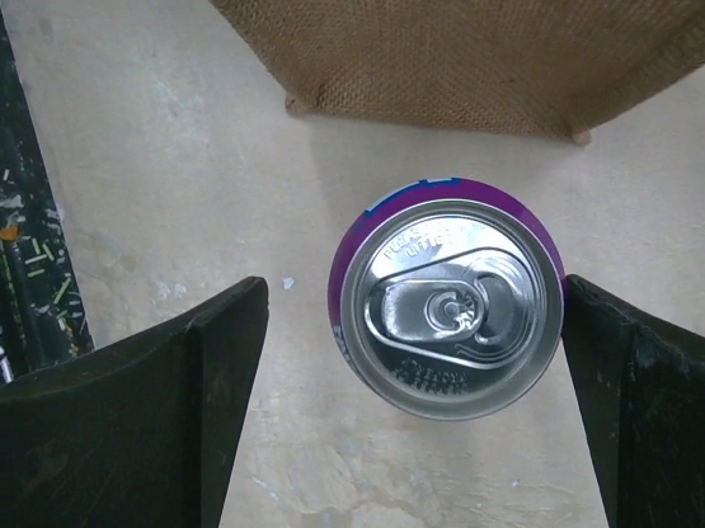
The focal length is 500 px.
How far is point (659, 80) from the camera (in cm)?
12.9
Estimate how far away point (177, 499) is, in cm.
9.2
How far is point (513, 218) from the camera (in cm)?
12.1
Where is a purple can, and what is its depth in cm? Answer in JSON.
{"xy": [447, 283], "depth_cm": 12.1}
